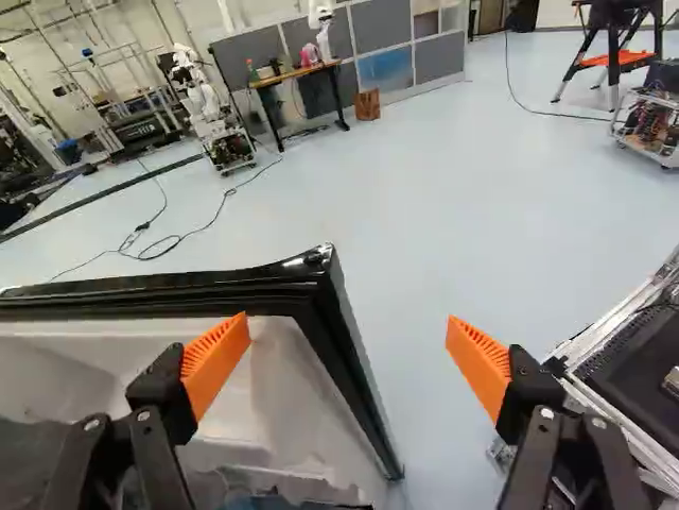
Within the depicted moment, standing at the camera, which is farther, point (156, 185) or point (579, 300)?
point (156, 185)

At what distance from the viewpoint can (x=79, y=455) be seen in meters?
0.086

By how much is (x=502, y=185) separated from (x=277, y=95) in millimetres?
2943

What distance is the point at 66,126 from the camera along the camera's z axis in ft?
16.072

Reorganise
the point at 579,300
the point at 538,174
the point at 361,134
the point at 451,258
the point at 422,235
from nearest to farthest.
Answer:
1. the point at 579,300
2. the point at 451,258
3. the point at 422,235
4. the point at 538,174
5. the point at 361,134

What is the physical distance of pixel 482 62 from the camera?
467.2 centimetres

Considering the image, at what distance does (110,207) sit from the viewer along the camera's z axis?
290.3 centimetres

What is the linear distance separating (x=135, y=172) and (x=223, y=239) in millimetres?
3335

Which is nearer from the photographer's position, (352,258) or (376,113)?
(352,258)

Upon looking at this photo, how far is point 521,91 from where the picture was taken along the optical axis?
2.939 meters

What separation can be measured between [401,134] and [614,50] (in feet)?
5.840

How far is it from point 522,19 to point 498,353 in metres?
9.999

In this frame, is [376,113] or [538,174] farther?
[376,113]

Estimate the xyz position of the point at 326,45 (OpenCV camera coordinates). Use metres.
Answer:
(-0.259, -2.393, 2.722)

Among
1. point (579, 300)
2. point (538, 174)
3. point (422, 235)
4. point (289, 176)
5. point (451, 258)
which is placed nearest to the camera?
point (579, 300)

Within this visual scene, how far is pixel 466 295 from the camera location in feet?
3.590

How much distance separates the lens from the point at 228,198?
7.857 feet

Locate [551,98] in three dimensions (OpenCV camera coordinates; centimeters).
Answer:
(212.3, -176.3, 261.7)

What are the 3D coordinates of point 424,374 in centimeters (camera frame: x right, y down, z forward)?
(26.2, 38.2, 88.7)

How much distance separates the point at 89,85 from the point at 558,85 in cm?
740.1

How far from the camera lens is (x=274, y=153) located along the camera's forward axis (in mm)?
3100

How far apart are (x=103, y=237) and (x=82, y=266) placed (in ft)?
1.439

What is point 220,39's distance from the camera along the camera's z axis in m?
2.726
